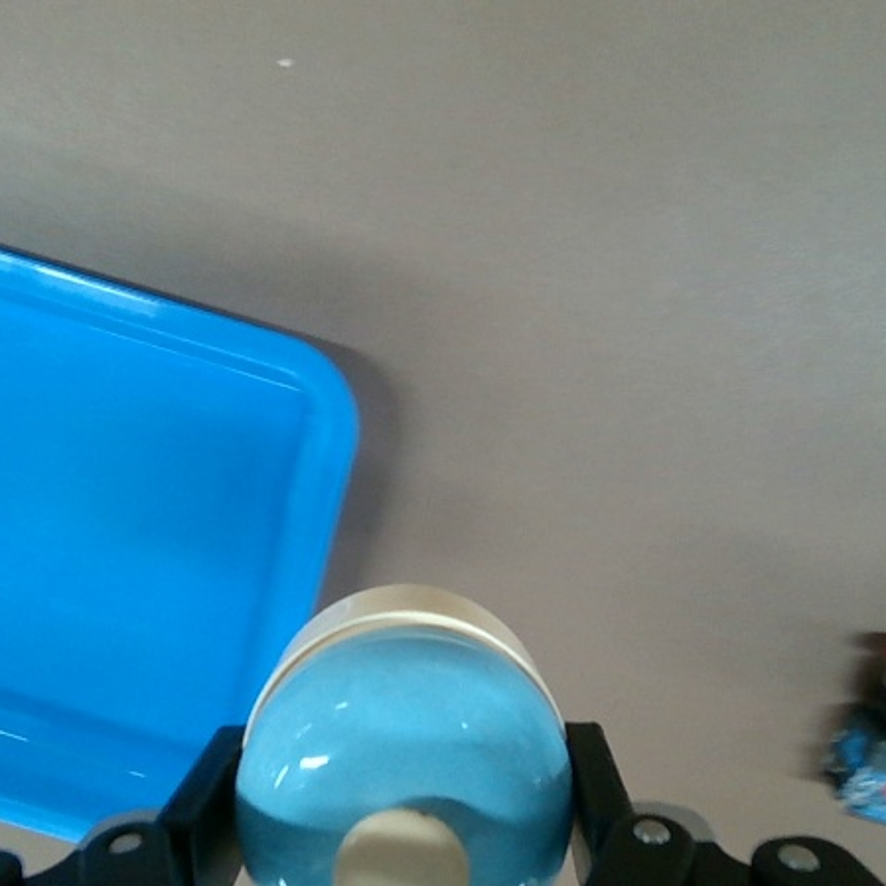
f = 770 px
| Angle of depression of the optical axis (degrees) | 78 |
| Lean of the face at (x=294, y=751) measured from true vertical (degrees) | 45 |
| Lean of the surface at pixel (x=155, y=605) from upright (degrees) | 89 |
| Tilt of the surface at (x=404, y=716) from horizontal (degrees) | 42 |
